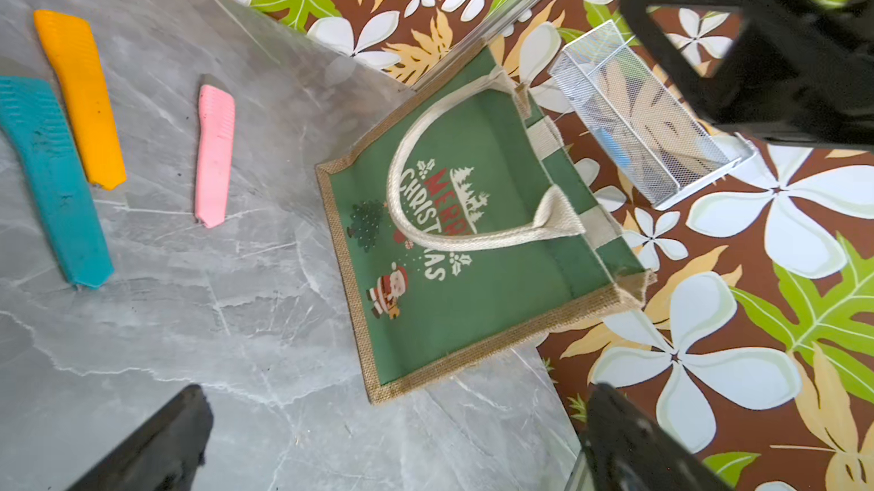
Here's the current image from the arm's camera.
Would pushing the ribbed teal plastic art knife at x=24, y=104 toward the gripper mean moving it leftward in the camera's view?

No.

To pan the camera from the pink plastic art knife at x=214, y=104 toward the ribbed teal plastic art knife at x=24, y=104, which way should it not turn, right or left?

Right.

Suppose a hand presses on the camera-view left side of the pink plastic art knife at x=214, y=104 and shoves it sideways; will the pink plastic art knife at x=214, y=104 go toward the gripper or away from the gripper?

Toward the gripper.

